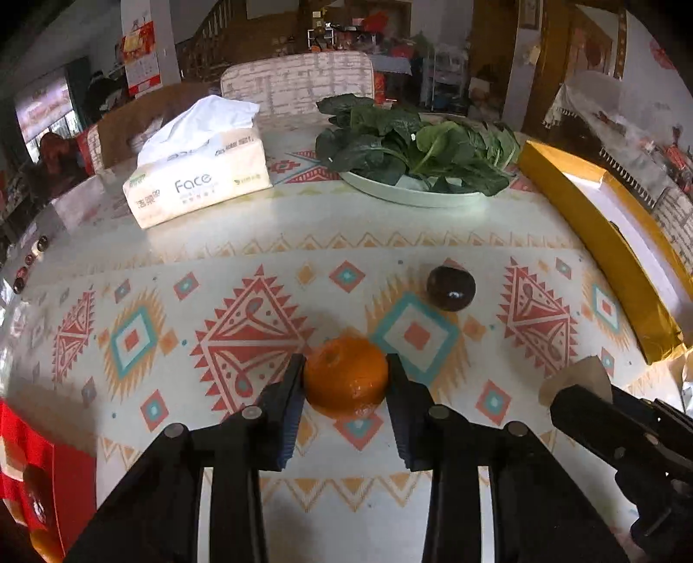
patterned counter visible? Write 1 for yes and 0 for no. 1
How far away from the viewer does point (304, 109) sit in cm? 58.1cm
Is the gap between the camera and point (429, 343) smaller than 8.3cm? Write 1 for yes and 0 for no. 0
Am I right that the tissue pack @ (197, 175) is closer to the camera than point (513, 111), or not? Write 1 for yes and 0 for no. 1
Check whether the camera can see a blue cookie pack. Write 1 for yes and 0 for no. 0
